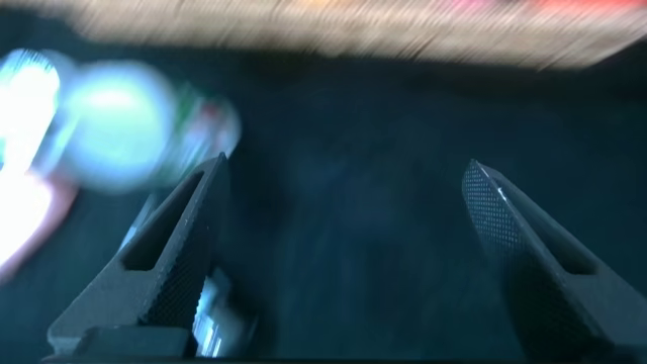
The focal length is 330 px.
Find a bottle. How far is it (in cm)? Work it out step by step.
Location: (135, 127)
Opposite edges: (109, 192), (125, 61)
Size in the image = √((125 - 109)² + (192 - 61)²) = 132 px
Real size ≈ 10.7 cm
Depth = focal length × real size / size in the image = 330 × 10.7 / 132 = 26.7 cm
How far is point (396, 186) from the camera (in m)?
0.239
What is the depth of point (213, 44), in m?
0.248
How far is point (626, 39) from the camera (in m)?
0.169
